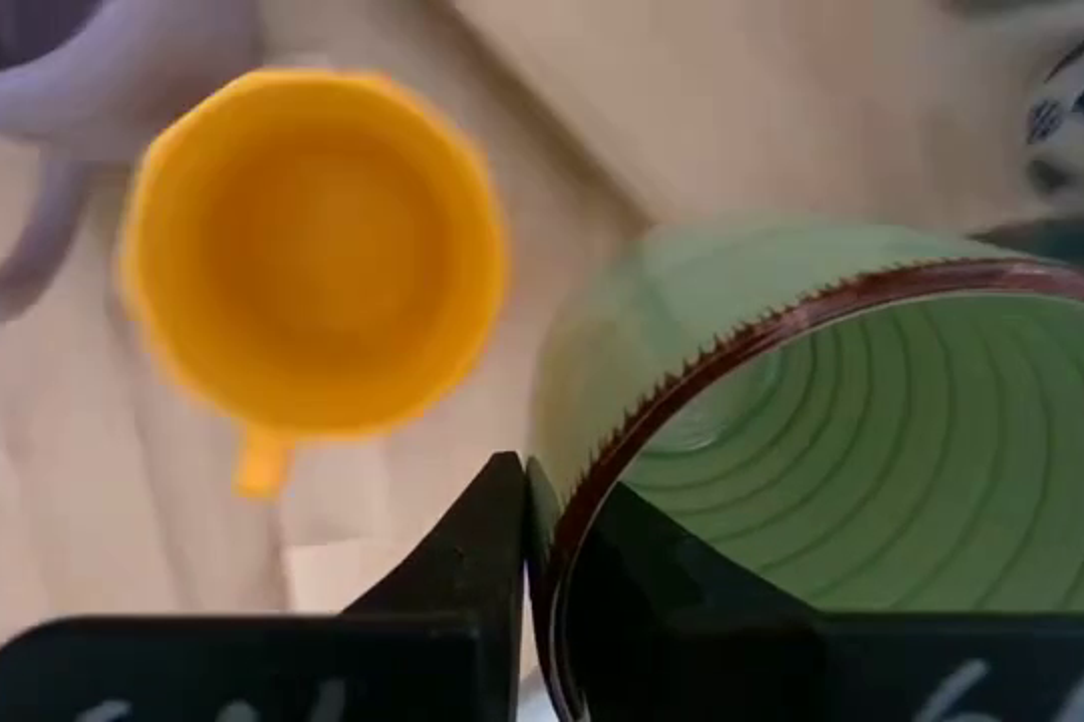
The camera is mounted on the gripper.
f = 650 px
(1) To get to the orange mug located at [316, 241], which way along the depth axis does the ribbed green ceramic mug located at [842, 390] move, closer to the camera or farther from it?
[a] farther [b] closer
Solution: a
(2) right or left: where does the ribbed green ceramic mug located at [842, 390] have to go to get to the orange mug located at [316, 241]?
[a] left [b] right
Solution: a
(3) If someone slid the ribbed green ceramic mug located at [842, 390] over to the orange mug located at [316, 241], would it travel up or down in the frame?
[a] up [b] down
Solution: a
